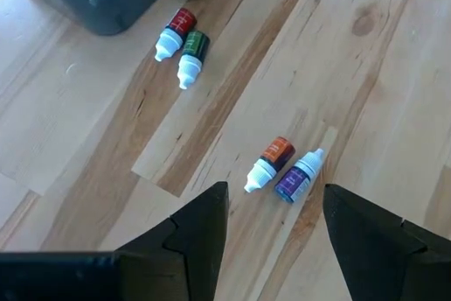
**Question:** I need the length of the small food coloring bottle seen at <277, 154>. No need to be exact. Don't use digits.
**Answer:** five centimetres

**Question:** I'd like the distance from the camera to the small food coloring bottle seen at <277, 154>. No need to be exact. Don't use digits.
**Answer:** twenty-one centimetres

**Question:** For a 2.9 centimetres opening, is the small food coloring bottle seen at <277, 154> narrow enough?
**Answer:** yes

